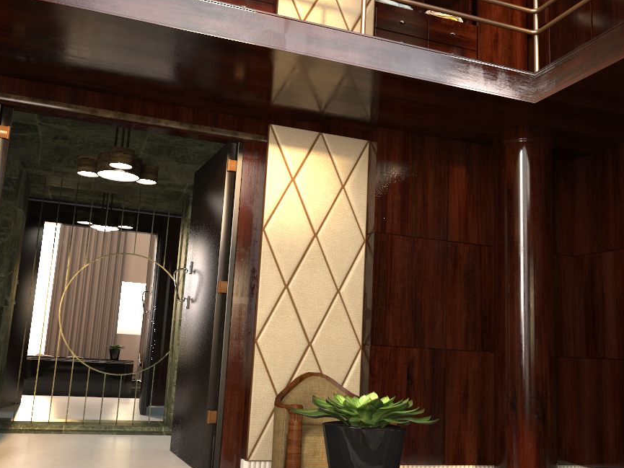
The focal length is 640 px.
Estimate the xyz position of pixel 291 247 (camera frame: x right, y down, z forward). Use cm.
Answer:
(-11, 7, 343)

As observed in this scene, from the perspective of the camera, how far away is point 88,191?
496 cm

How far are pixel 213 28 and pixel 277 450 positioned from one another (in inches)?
72.7

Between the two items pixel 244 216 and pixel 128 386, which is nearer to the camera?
pixel 244 216

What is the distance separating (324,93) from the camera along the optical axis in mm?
3198

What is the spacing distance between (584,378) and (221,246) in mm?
2240

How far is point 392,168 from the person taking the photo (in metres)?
3.61

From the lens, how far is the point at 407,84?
3.04 m

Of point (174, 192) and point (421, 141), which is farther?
point (174, 192)

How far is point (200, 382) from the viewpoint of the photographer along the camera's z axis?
11.5ft

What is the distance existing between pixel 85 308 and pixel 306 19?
8.95 ft

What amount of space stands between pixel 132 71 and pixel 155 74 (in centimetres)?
11

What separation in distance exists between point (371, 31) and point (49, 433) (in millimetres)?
3382

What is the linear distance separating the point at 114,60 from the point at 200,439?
1.95m

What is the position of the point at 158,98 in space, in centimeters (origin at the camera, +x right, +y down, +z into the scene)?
(-82, -72, 337)

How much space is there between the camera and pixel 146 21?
2.57m

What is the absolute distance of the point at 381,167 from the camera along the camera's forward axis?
3.59m

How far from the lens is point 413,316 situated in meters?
3.51

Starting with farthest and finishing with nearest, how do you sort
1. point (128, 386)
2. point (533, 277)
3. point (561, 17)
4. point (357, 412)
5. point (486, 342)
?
point (128, 386) > point (486, 342) > point (533, 277) > point (561, 17) > point (357, 412)

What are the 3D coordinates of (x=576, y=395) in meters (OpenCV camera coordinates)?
(1.56, 0.95, 3.81)

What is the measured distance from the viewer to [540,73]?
319cm

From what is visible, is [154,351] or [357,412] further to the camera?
[154,351]

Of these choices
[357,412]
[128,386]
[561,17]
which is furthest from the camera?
[128,386]
